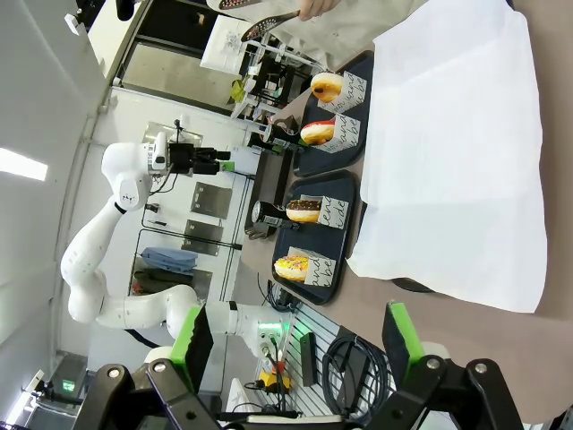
nearest pick (point (220, 136), point (32, 262)): point (32, 262)
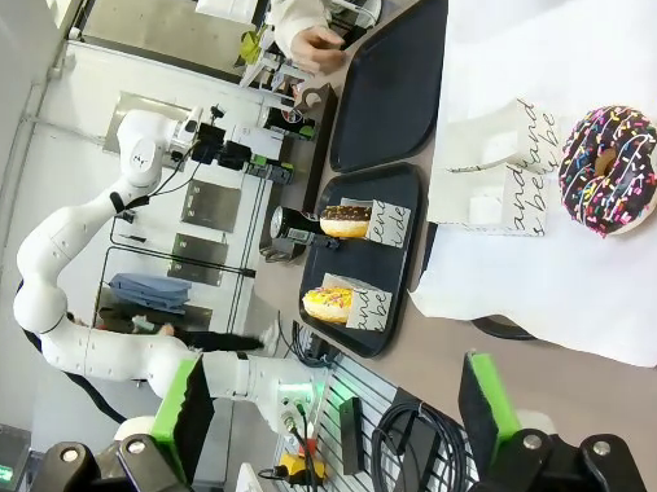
nearest pick (point (211, 146), point (557, 197)): point (557, 197)
